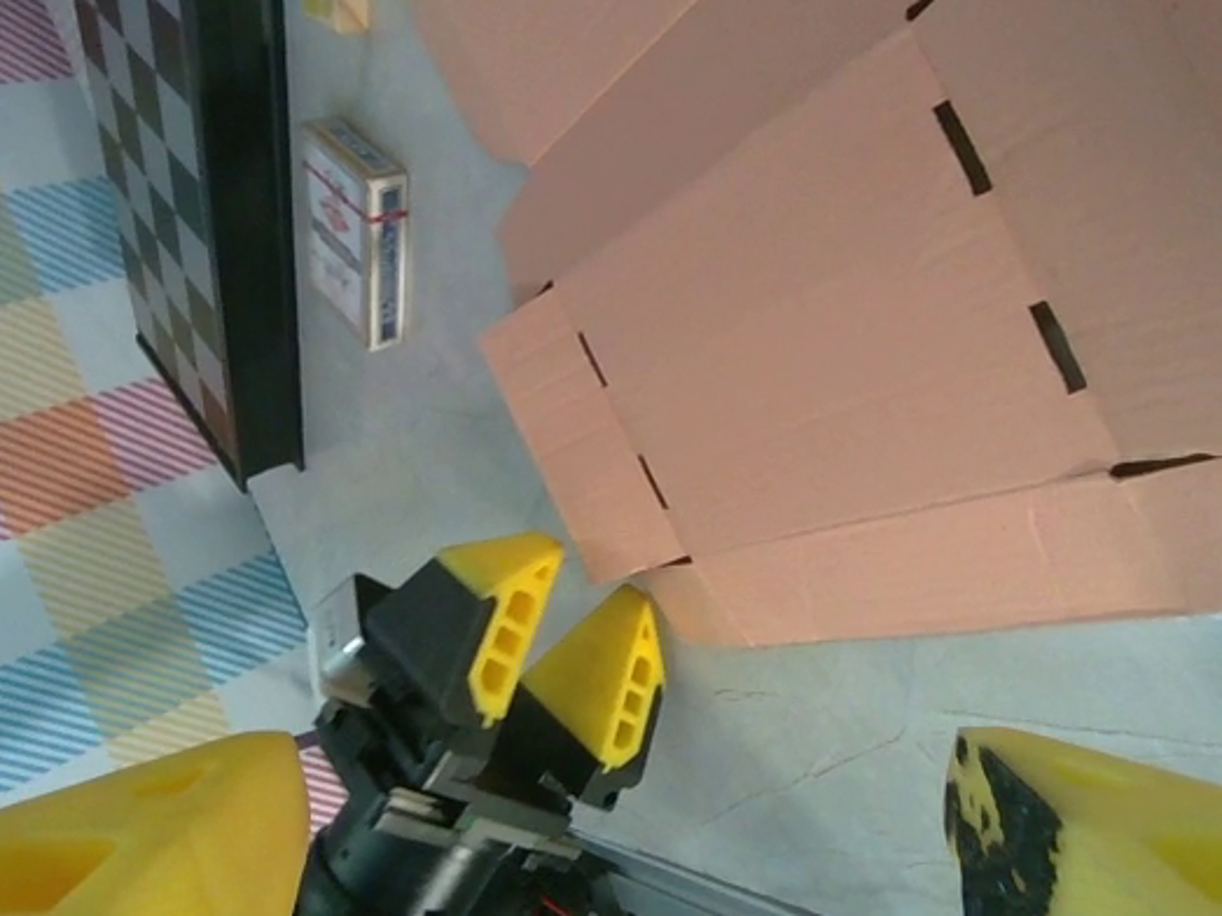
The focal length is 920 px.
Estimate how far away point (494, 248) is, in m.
0.353
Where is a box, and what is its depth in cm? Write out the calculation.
Pixel: (356, 183)
Opposite edges: (356, 132), (356, 330)
Size in the image = 330 - 132 = 198 px
True size ≈ 8.9 cm
Depth = focal length * true size / size in the image = 920 * 8.9 / 198 = 41.4 cm
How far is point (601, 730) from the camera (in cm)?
32.3
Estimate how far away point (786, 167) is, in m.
0.223
